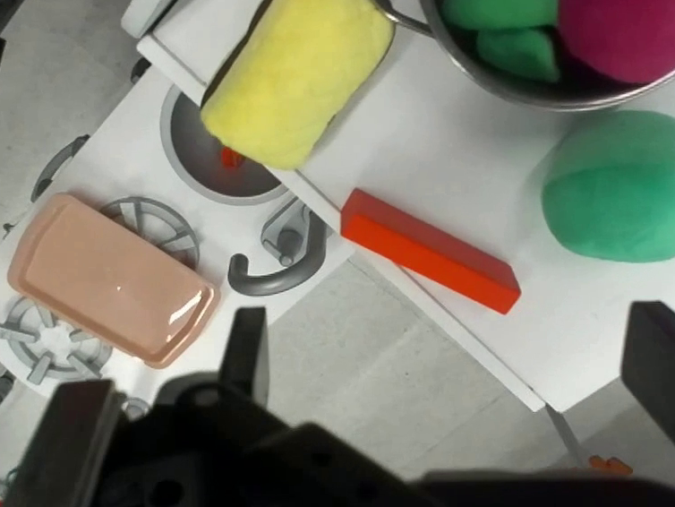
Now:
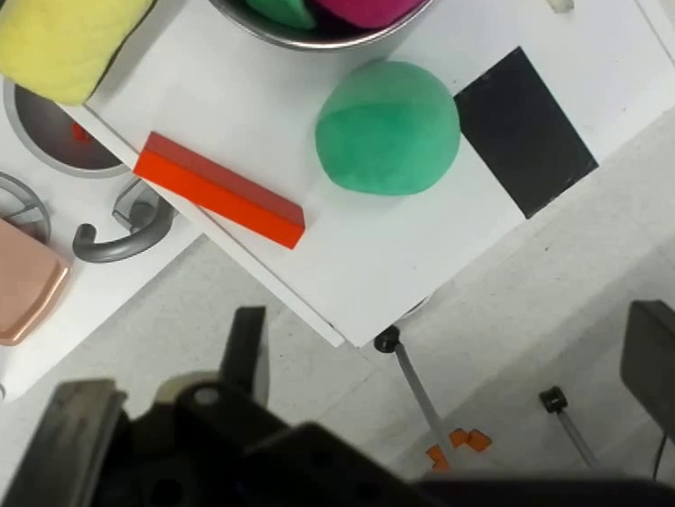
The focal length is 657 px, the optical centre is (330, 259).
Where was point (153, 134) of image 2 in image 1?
[356, 191]
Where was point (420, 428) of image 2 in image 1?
[555, 452]
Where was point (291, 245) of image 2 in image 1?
[504, 311]
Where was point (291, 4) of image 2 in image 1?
[540, 59]
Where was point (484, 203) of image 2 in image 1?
out of view
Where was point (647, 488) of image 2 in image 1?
on the gripper
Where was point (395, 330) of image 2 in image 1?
hidden
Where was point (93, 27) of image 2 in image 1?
[322, 92]
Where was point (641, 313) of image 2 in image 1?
on the gripper
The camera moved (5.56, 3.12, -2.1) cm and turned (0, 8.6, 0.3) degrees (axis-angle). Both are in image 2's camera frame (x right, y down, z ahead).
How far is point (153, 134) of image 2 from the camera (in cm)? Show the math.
Same point in image 1: (356, 191)
Lens distortion: small
Without the rotation = (356, 191) rotated by (0, -8.6, -0.3) degrees = (257, 191)
Parallax in x = 257 − 153 = 104 px
Pixels from centre = 257 − 330 = -73 px
Depth = (focal length × move right − pixels from centre × move ahead) / parallax = (657 × 5.56 − (-73) × (-2.1)) / 104 = (3652.92 − 153.3) / 104 = 3499.62 / 104 = 33.7 cm
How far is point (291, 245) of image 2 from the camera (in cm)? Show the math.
Same point in image 1: (504, 311)
Lens distortion: small
Without the rotation = (504, 311) rotated by (0, -8.6, -0.3) degrees = (402, 309)
Parallax in x = 402 − 291 = 111 px
Pixels from centre = 402 − 330 = 72 px
Depth = (focal length × move right − pixels from centre × move ahead) / parallax = (657 × 5.56 − 72 × (-2.1)) / 111 = (3652.92 − (-151.2)) / 111 = 3804.12 / 111 = 34.3 cm
